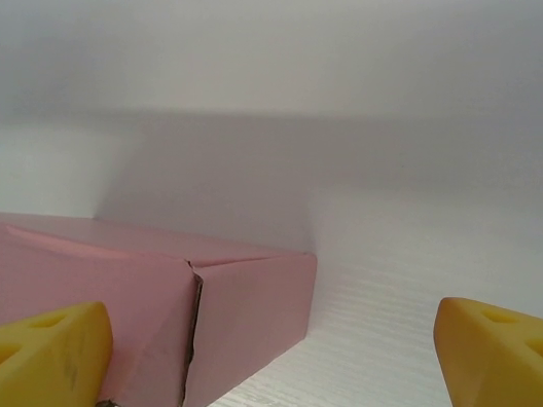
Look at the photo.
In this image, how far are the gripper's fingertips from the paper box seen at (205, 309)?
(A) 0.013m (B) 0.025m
B
